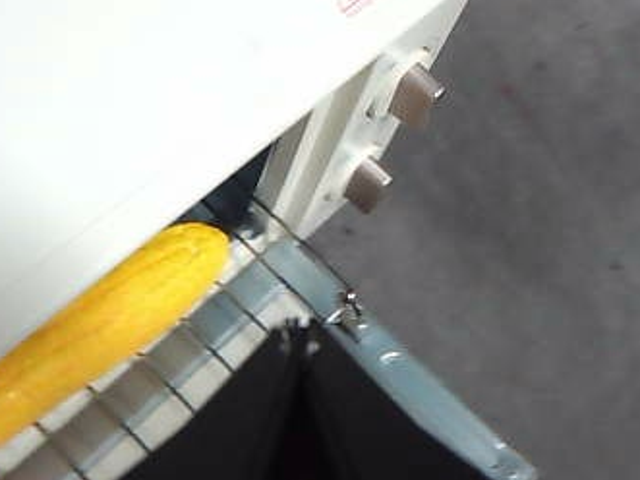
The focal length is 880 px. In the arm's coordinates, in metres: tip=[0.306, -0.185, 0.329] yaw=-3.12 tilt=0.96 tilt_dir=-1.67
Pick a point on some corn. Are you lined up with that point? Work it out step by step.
Corn: pixel (84, 337)
Going straight down, the gripper lands: below the image
Error right in the image ≈ -0.048 m
Error up in the image ≈ 0.087 m
Image right, in the arm's axes = (cos(yaw), sin(yaw)) = (cos(-3.12), sin(-3.12)) = (-1.000, -0.022)
Image up, in the arm's axes = (-sin(yaw), cos(yaw)) = (0.022, -1.000)
Move = error right · image right + error up · image up = -0.048 · (-1.000, -0.022) + 0.087 · (0.022, -1.000) = (0.050, -0.086) m
Goal = tip + move = (0.306, -0.185) + (0.050, -0.086) = (0.356, -0.271) m
Distance to move = √(0.050² + (-0.086)²) = 0.099 m
Lined up (within 0.02 m)? 0.099 ≥ 0.02, so no
